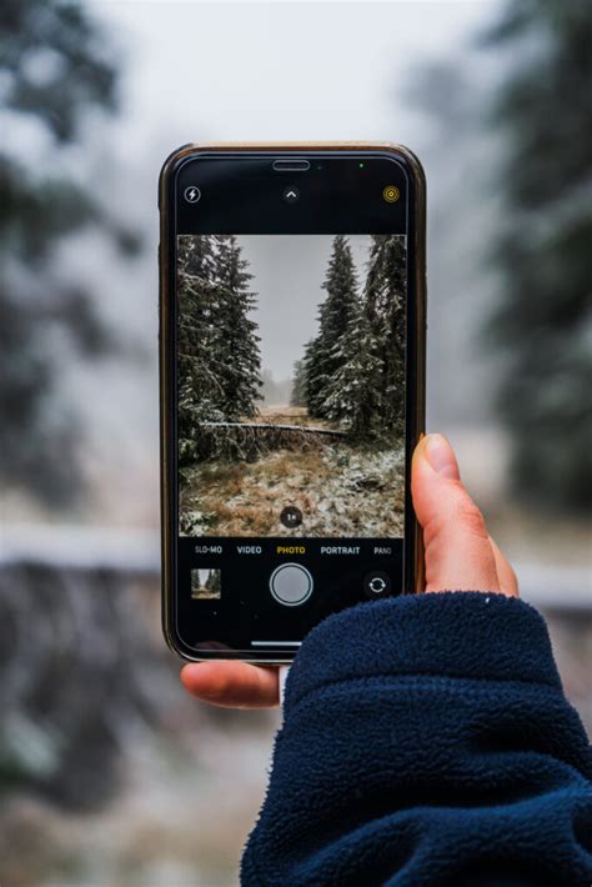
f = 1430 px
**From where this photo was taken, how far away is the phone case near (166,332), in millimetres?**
It's roughly 413 millimetres from the lens.

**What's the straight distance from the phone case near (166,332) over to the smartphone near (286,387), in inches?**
Just about 1.5 inches.

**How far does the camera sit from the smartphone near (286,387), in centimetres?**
Estimated at 41.8 centimetres.

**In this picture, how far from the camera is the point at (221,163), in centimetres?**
Estimated at 41.6 centimetres.

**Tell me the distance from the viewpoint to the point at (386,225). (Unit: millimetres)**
Close to 414 millimetres.

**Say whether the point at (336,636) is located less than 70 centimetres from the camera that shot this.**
yes

